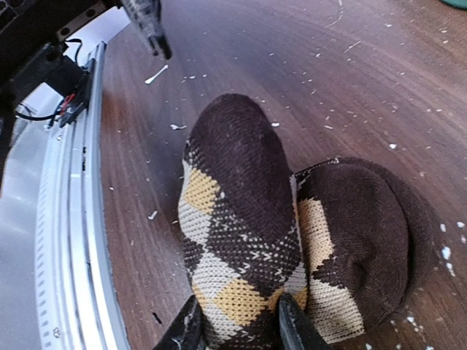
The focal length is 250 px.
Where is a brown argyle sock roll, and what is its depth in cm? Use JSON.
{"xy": [242, 249], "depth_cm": 7.7}
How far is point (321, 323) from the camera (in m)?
0.08
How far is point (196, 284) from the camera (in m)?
0.08
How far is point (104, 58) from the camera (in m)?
0.40
